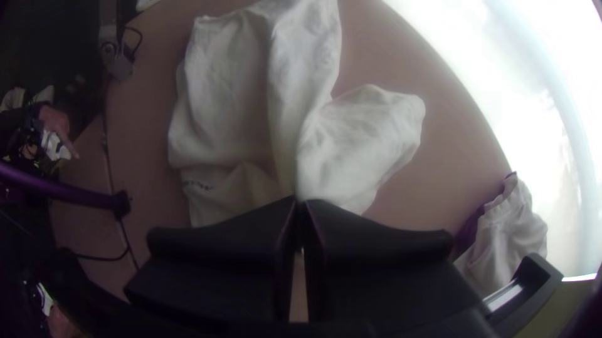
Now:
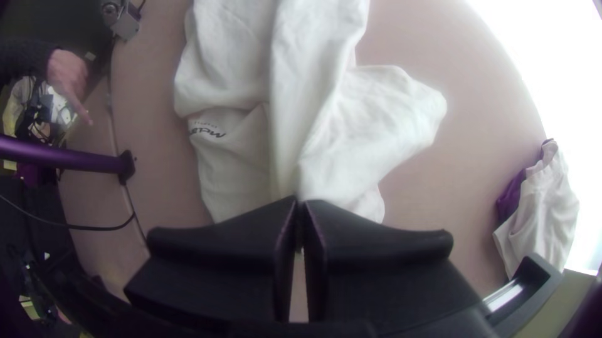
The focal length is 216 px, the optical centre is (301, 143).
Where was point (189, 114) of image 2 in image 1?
[182, 167]
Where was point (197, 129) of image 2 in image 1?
[189, 182]
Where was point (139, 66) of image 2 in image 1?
[134, 112]
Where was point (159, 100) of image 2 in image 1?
[154, 149]
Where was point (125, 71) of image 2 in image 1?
[120, 114]
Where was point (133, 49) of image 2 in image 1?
[128, 93]
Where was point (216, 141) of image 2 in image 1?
[205, 195]
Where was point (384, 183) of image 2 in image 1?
hidden
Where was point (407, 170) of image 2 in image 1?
[369, 218]
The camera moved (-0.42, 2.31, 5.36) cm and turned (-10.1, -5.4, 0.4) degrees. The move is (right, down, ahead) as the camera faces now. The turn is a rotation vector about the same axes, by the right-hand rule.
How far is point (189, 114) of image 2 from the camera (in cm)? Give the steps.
Match in image 1: (182, 167)
Lens distortion: too large to triangulate
Estimated depth: about 25.4 cm
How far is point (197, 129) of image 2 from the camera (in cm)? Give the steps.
Match in image 1: (189, 182)
Lens distortion: too large to triangulate
Estimated depth: about 24.5 cm
